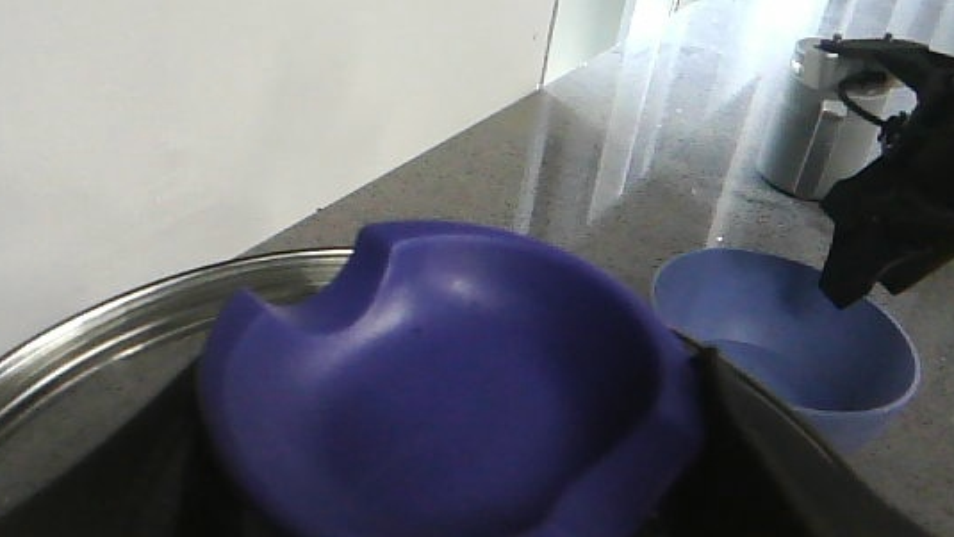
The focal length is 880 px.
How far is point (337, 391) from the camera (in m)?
0.102
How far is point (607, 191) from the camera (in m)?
0.743
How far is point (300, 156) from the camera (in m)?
0.611
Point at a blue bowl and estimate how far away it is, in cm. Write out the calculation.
Pixel: (844, 366)
Opposite edges: (689, 254), (902, 409)
Apparent span = √((902 - 689)² + (409 - 254)²) = 263 px
Actual span ≈ 15.2 cm
Depth = focal length · actual span / apparent span = 880 · 15.2 / 263 = 50.9 cm
